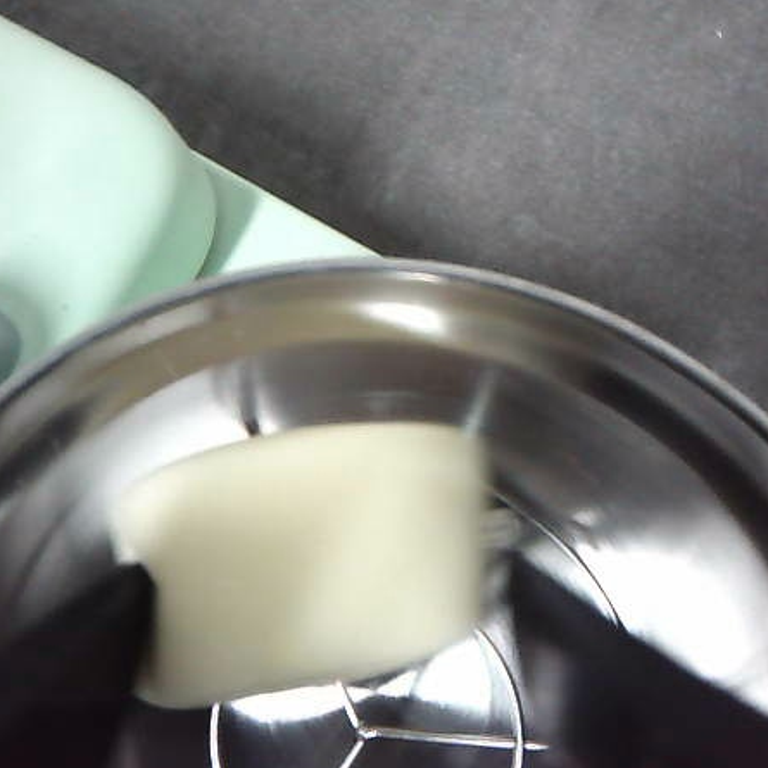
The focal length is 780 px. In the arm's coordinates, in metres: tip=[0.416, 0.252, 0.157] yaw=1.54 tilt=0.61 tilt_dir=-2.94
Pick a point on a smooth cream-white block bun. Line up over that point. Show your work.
Smooth cream-white block bun: pixel (306, 554)
Going straight down, the gripper lands at: (334, 581)
Error right in the picture ≈ -0.004 m
Error up in the picture ≈ 0.004 m
Picture right, in the arm's axes = (cos(yaw), sin(yaw)) = (cos(1.54), sin(1.54)) = (0.031, 1.000)
Picture up, in the arm's axes = (-sin(yaw), cos(yaw)) = (-1.000, 0.031)
Move = error right × picture right + error up × picture up = -0.004 × (0.031, 1.000) + 0.004 × (-1.000, 0.031) = (-0.004, -0.004) m
New position = tip + move = (0.416, 0.252) + (-0.004, -0.004) = (0.412, 0.248) m
Length of the move = √((-0.004)² + (-0.004)²) = 0.006 m
Lined up before moving (within 0.02 m)? 0.006 < 0.02, so yes
